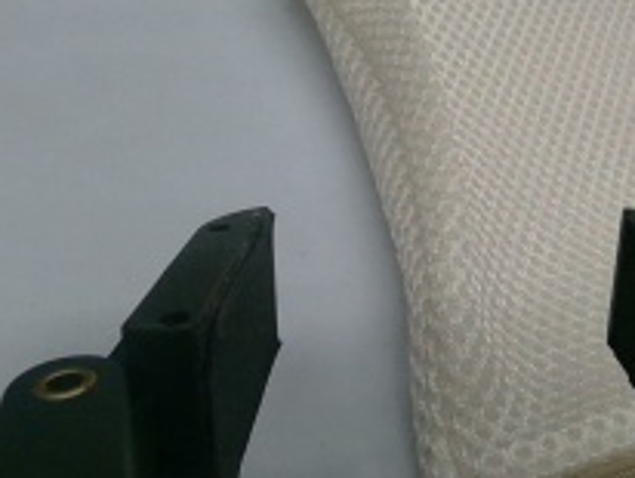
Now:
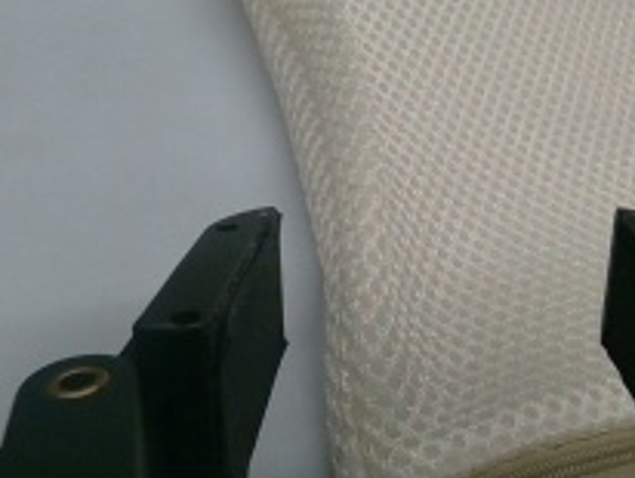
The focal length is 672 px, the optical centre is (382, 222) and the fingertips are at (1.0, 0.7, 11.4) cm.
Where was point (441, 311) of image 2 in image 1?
[520, 319]
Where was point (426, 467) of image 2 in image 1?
[519, 468]
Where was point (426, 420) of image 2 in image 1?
[516, 422]
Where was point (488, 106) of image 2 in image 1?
[555, 125]
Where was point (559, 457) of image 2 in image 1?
out of view
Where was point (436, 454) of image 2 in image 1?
[528, 456]
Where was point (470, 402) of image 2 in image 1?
[557, 406]
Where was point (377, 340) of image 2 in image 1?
[466, 342]
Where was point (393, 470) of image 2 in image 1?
[485, 470]
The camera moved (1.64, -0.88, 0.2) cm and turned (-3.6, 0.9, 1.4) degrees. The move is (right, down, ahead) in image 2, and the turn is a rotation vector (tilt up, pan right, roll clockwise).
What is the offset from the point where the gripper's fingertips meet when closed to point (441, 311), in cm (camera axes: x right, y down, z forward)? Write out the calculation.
In image 1: (520, 319)
Lens distortion: small
Corrected for the turn = (520, 319) rotated by (3.6, -0.9, -1.4) degrees = (510, 273)
Shift in x = 510 - 441 = 69 px
Pixels from centre = 510 - 382 = 128 px
Depth = (focal length × move right - pixels from centre × move ahead) / shift = (672 × 1.64 - 128 × 0.2) / 69 = (1102.08 - 25.6) / 69 = 1076.48 / 69 = 15.6 cm
Right of the camera = (x - centre x) × depth / focal length = (441 - 382) × 15.6 / 672 = 1.4 cm
Down from the camera = (y - centre y) × depth / focal length = (311 - 222) × 15.6 / 672 = 2.1 cm
Offset = (right, down, depth) - fingertips = (1.4, 2.1, 15.6) - (1.0, 0.7, 11.4) = (0.4, 1.4, 4.2) cm
Between the fingers? no
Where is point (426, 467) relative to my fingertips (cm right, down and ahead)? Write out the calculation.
In image 1: (519, 468)
Lens distortion: small
Corrected for the turn = (519, 468) rotated by (3.6, -0.9, -1.4) degrees = (511, 417)
Shift in x = 511 - 426 = 85 px
Pixels from centre = 511 - 382 = 129 px
Depth = (focal length × move right - pixels from centre × move ahead) / shift = (672 × 1.64 - 129 × 0.2) / 85 = (1102.08 - 25.8) / 85 = 1076.28 / 85 = 12.7 cm
Right of the camera = (x - centre x) × depth / focal length = (426 - 382) × 12.7 / 672 = 0.8 cm
Down from the camera = (y - centre y) × depth / focal length = (467 - 222) × 12.7 / 672 = 4.6 cm
Offset = (right, down, depth) - fingertips = (0.8, 4.6, 12.7) - (1.0, 0.7, 11.4) = (-0.2, 3.9, 1.3) cm
Between the fingers? no
